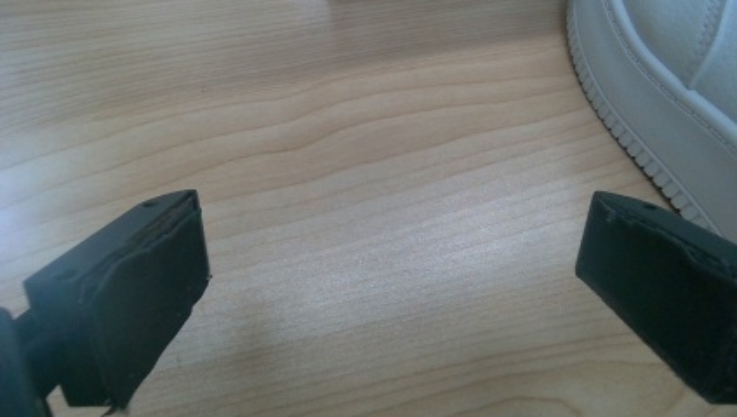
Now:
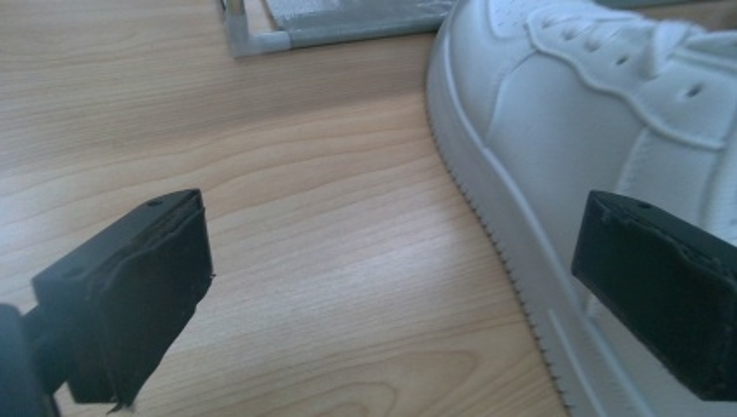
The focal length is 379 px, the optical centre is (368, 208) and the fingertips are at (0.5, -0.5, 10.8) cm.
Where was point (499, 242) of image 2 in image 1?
[700, 218]
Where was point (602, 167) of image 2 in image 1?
out of view
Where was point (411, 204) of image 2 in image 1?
[565, 167]
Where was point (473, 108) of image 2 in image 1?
[669, 45]
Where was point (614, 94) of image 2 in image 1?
out of view
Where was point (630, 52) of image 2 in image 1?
out of view
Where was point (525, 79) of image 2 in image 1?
out of view
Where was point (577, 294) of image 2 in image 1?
out of view
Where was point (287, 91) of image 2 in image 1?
[396, 31]
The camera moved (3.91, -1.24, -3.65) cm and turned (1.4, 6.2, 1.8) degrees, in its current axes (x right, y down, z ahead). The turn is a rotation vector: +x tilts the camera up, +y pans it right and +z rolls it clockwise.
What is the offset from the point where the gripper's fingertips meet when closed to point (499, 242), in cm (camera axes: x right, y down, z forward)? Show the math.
Match in image 1: (700, 218)
Lens distortion: small
Without the rotation = (700, 218) rotated by (-1.4, -6.2, -1.8) degrees = (634, 217)
Shift in x = 634 - 499 = 135 px
Pixels from centre = 634 - 368 = 266 px
Depth = (focal length × move right - pixels from centre × move ahead) / shift = (379 × 3.91 - 266 × (-3.65)) / 135 = (1481.89 - (-970.9)) / 135 = 2452.79 / 135 = 18.2 cm
Right of the camera = (x - centre x) × depth / focal length = (499 - 368) × 18.2 / 379 = 6.3 cm
Down from the camera = (y - centre y) × depth / focal length = (242 - 208) × 18.2 / 379 = 1.6 cm
Offset = (right, down, depth) - fingertips = (6.3, 1.6, 18.2) - (0.5, -0.5, 10.8) = (5.8, 2.1, 7.4) cm
Would closing now pinch that exact spot? no
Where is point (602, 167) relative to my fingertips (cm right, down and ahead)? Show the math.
Match in image 1: out of view, so can't triangulate
Depth by eye ≈ 13.0 cm
Right of the camera = (x - centre x) × depth / focal length = (602 - 368) × 13.0 / 379 = 8.0 cm
Down from the camera = (y - centre y) × depth / focal length = (167 - 208) × 13.0 / 379 = -1.4 cm
Offset = (right, down, depth) - fingertips = (8.0, -1.4, 13.0) - (0.5, -0.5, 10.8) = (7.5, -0.9, 2.2) cm
Would closing now pinch that exact spot? no
